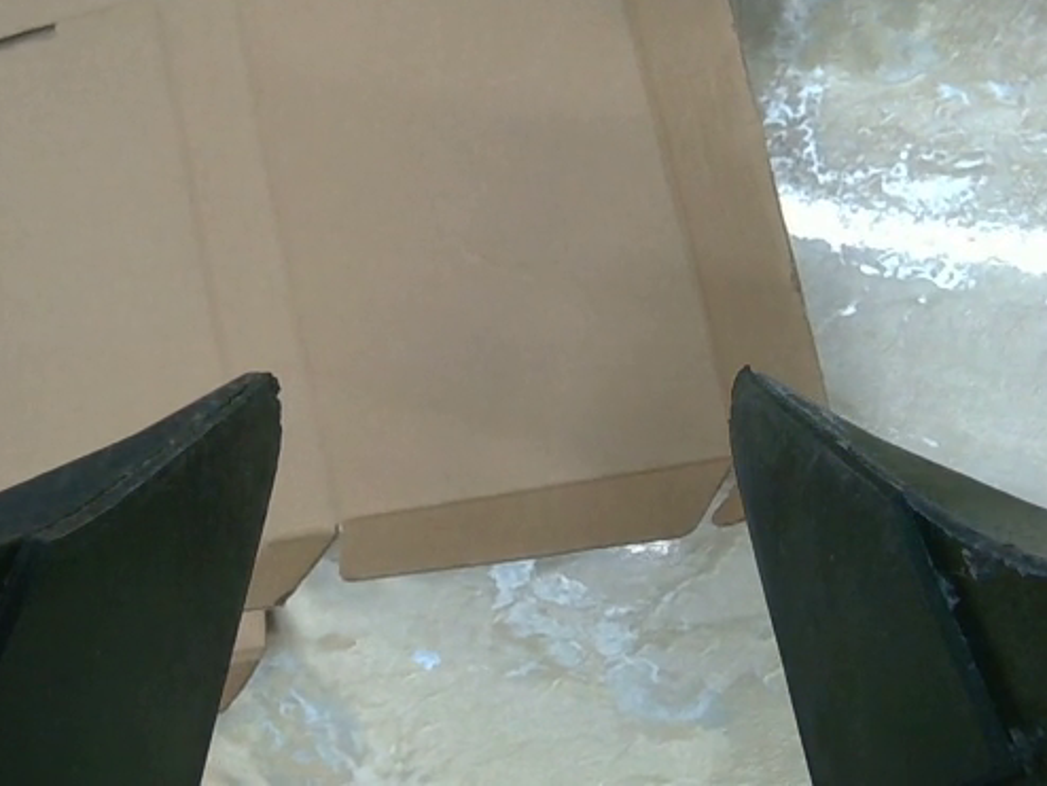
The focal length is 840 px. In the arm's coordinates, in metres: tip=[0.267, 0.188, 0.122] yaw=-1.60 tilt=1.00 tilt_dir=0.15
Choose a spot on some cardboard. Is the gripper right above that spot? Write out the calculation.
Cardboard: pixel (429, 166)
Where the gripper would land: (600, 382)
Offset right in the picture ≈ -0.054 m
Offset up in the picture ≈ 0.068 m
Picture right, in the arm's axes = (cos(yaw), sin(yaw)) = (cos(-1.60), sin(-1.60)) = (-0.029, -1.000)
Picture up, in the arm's axes = (-sin(yaw), cos(yaw)) = (1.000, -0.029)
Move = offset right × picture right + offset up × picture up = -0.054 × (-0.029, -1.000) + 0.068 × (1.000, -0.029) = (0.070, 0.052) m
Goal = tip + move = (0.267, 0.188) + (0.070, 0.052) = (0.337, 0.240) m
Length of the move = √(0.070² + 0.052²) = 0.087 m
Lined up (within 0.02 m)? 0.087 ≥ 0.02, so no
